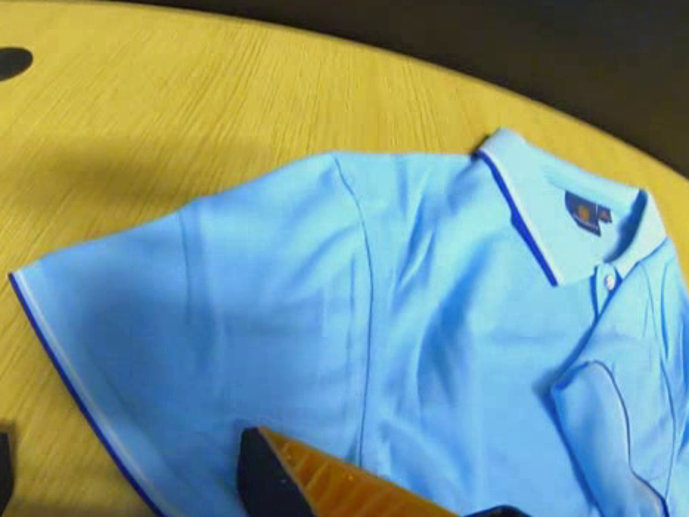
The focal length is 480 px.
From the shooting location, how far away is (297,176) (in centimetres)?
22.0

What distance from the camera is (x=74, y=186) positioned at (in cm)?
17.6

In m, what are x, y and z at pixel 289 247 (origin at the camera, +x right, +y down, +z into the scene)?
(-0.023, -0.005, 0.196)

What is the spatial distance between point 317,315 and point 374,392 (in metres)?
0.040

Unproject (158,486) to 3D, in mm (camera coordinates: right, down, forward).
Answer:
(-48, 80, 121)

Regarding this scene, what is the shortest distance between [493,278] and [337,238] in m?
0.083

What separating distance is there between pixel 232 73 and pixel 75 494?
25.9 cm

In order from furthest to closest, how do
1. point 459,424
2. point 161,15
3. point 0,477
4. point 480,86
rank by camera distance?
point 480,86
point 161,15
point 459,424
point 0,477

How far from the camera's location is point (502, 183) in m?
0.275

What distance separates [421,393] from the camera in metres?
0.173

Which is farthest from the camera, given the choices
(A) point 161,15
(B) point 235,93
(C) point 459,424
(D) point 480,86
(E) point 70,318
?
(D) point 480,86

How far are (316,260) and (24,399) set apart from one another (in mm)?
127

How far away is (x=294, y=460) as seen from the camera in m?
0.126

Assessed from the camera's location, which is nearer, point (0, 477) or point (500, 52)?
point (0, 477)

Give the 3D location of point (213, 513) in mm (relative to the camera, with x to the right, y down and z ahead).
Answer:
(-31, 88, 122)

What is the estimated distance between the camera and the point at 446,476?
0.513 ft

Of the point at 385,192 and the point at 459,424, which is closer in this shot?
the point at 459,424

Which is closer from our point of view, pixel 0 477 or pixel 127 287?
pixel 0 477

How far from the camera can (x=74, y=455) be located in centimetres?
11.5

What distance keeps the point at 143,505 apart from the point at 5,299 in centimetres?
9.8

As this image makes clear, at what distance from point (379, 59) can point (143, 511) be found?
1.083ft

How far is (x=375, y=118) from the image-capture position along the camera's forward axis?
0.268m

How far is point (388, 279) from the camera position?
0.205 metres
